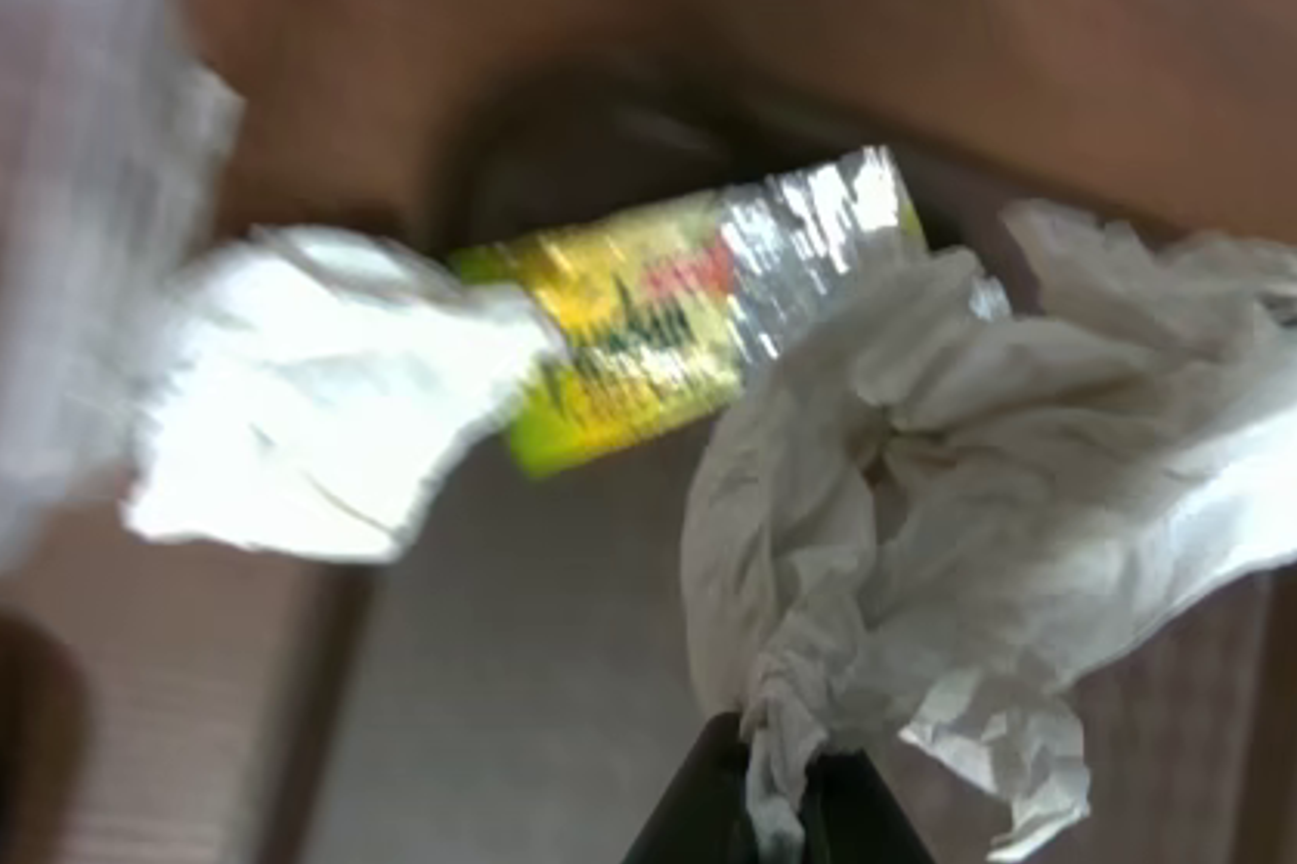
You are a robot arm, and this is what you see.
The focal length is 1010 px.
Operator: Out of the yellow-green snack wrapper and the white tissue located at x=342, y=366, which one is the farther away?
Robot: the yellow-green snack wrapper
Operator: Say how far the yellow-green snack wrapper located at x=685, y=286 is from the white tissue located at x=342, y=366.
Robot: 3.4 inches
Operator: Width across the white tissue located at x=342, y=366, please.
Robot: 2.7 inches
